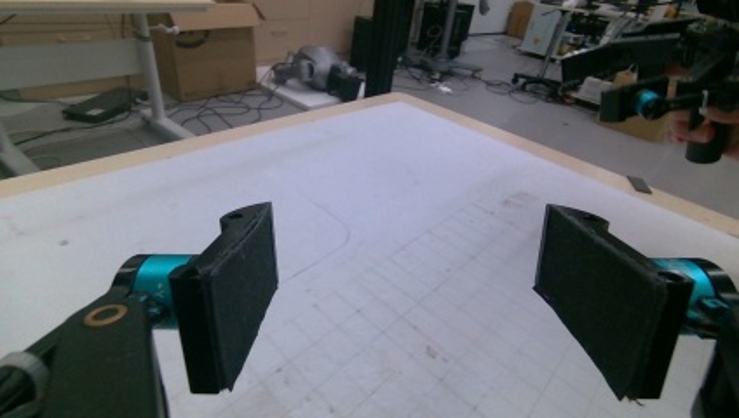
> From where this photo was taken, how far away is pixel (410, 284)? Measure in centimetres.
Approx. 29.5 centimetres.
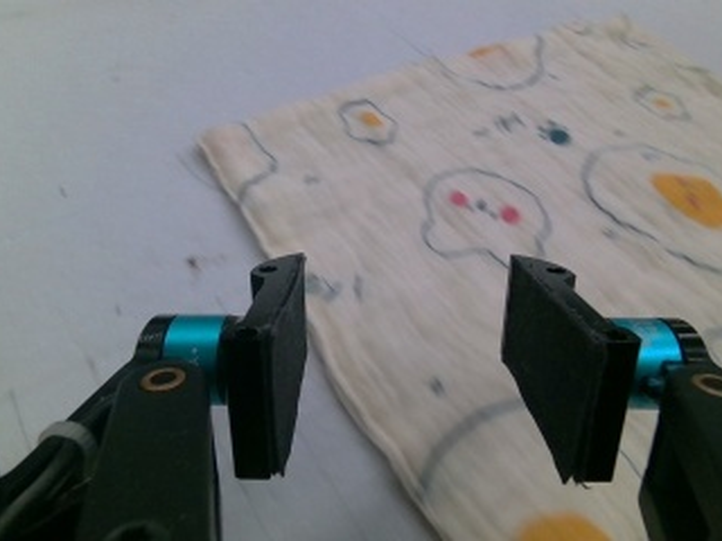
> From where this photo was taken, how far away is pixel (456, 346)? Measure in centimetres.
Approx. 15.8 centimetres.
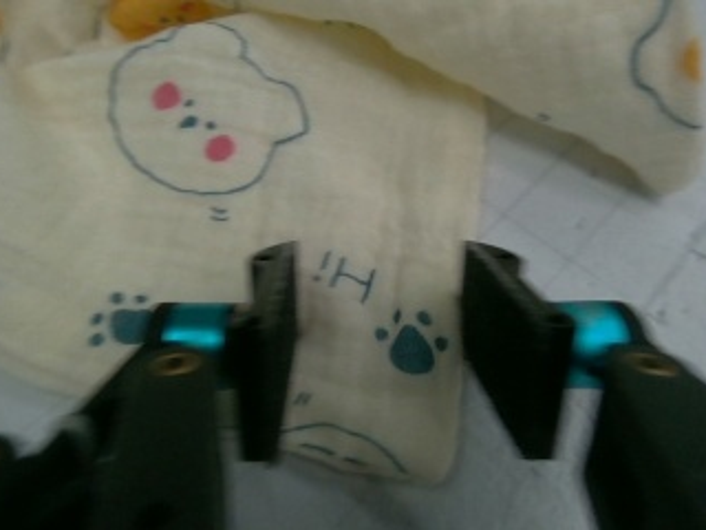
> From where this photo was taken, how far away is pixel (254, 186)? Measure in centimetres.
Approx. 11.1 centimetres.
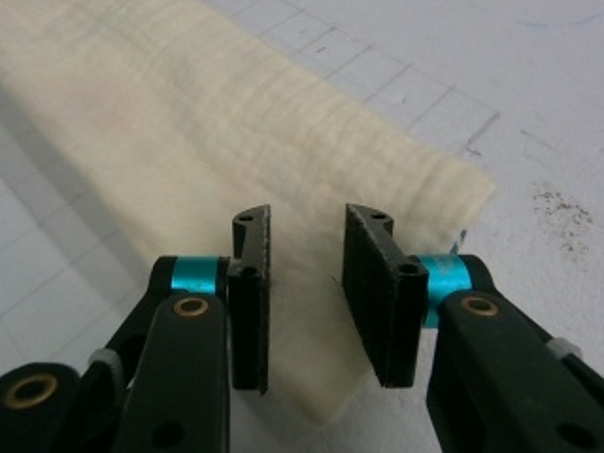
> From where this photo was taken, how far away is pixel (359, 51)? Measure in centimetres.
Approx. 17.4 centimetres.
